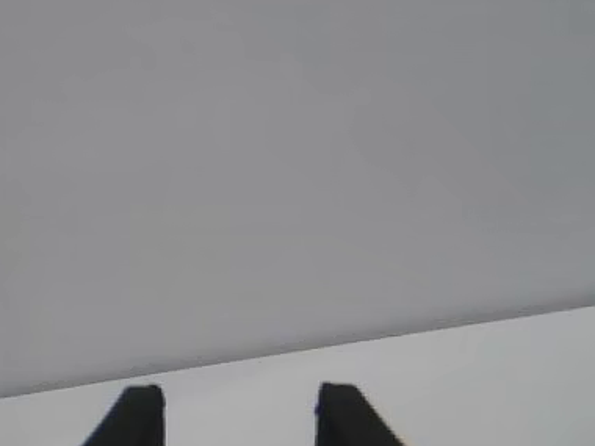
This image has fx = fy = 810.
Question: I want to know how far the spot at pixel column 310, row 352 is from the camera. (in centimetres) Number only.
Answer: 54.4

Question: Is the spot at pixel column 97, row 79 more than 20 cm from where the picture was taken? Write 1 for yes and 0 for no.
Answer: 1

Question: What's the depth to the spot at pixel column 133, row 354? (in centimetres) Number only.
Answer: 53.0

